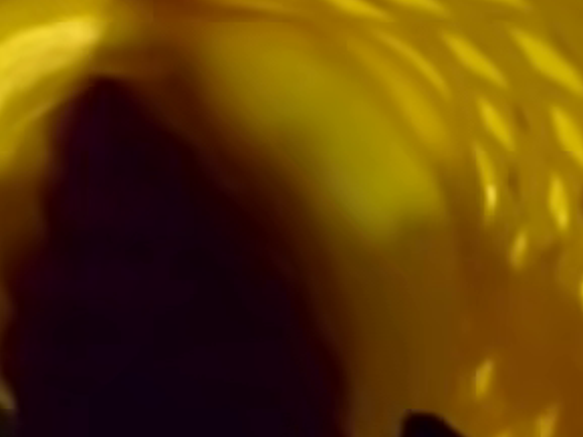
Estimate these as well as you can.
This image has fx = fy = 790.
Is the yellow basket at [517, 135] out past 21 centimeters from the camera? Return JSON.
Answer: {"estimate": false}
depth of the spot at [360, 105]
(in cm) No need to be exact. Return JSON.
Answer: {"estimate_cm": 16}
Find the distance between the spot at [138, 313] and the camera. (in cm) No need to be exact. Return JSON.
Answer: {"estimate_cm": 16}
In this photo, does the spot at [329, 11] lie less than 6 centimeters from the point the shot was taken from? Return JSON.
Answer: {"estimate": false}
Say the depth of the spot at [420, 206]. (in cm) No need to be exact. Return JSON.
Answer: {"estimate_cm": 16}
how far away is the spot at [410, 307] from the camera in this shot
(in cm) No need to be exact. Return JSON.
Answer: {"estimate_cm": 17}
camera to the spot at [295, 99] distance pls
(in cm) No need to be exact. Return JSON.
Answer: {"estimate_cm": 16}
does the camera sit more than 9 centimeters from the spot at [523, 222]
Return JSON.
Answer: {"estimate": true}
